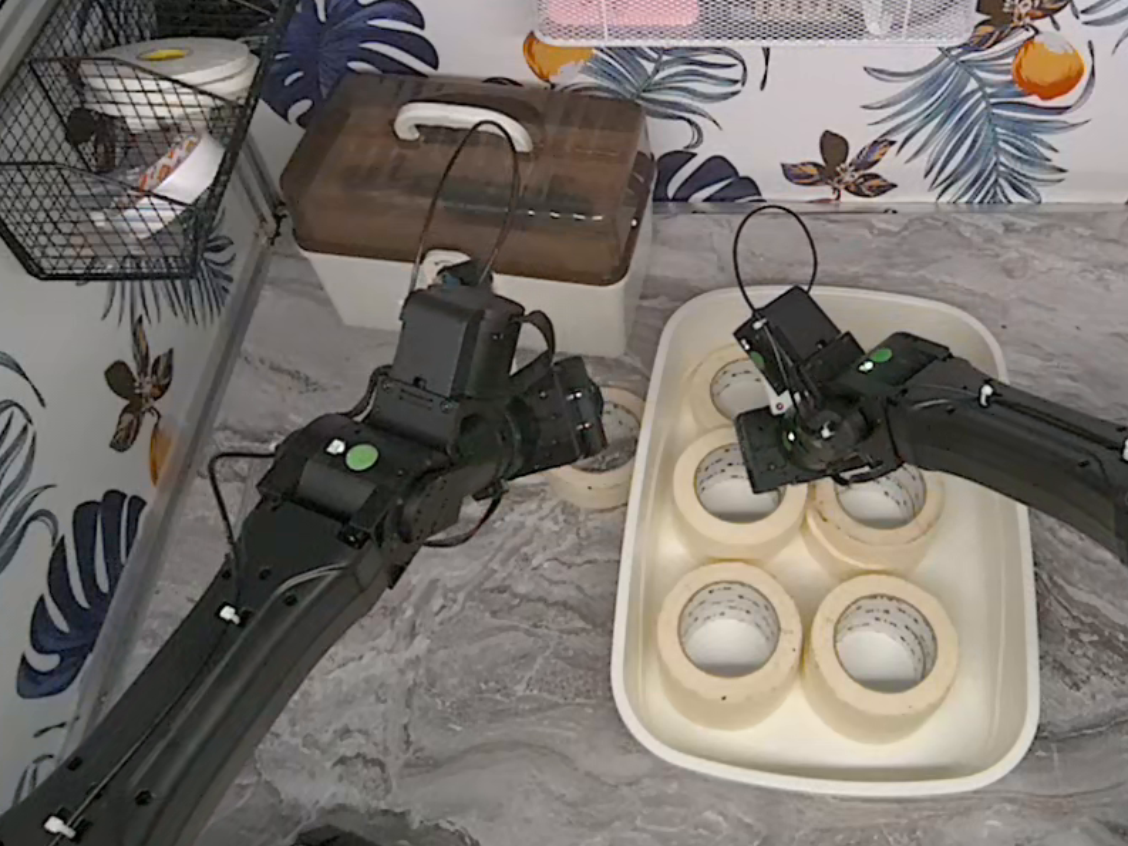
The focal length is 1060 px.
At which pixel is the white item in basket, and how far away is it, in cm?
(179, 100), 81.9 cm
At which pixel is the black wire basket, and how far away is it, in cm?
(104, 134), 95.8 cm
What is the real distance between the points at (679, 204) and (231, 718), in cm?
89.1
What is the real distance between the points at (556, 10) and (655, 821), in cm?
66.8
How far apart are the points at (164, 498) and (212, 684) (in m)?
0.68
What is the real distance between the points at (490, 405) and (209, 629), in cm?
19.1
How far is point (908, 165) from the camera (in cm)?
122.0
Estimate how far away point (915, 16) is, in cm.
92.2
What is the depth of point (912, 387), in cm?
67.1
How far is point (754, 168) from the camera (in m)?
1.22
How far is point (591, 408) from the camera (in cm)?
70.6
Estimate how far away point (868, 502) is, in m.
0.99
